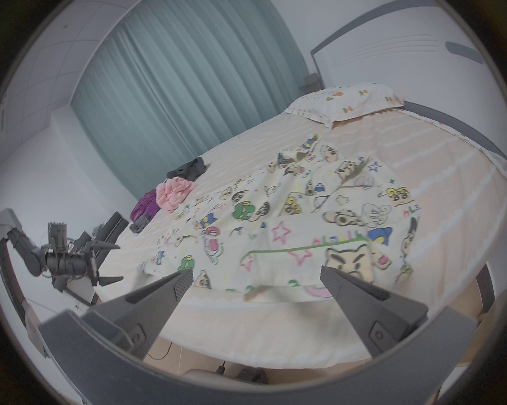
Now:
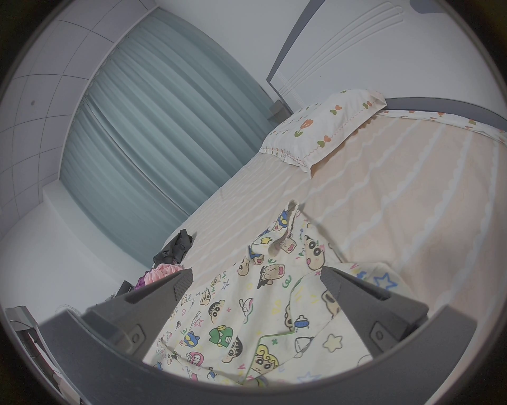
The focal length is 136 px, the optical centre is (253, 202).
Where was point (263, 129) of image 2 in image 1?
[291, 95]
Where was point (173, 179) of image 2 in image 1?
[191, 118]
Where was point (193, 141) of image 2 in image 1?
[222, 86]
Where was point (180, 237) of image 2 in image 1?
[195, 162]
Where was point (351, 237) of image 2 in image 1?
[355, 156]
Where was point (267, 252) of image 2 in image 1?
[295, 156]
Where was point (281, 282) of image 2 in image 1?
[301, 175]
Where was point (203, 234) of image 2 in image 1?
[219, 162]
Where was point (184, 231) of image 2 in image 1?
[200, 158]
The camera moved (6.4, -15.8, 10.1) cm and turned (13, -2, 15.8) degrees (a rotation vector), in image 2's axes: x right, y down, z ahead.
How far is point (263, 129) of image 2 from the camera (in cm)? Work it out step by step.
Same point in image 1: (291, 95)
Lens distortion: too large to triangulate
Depth ~ 139.0 cm
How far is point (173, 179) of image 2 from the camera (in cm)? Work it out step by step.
Same point in image 1: (191, 118)
Lens distortion: too large to triangulate
Depth ~ 147.2 cm
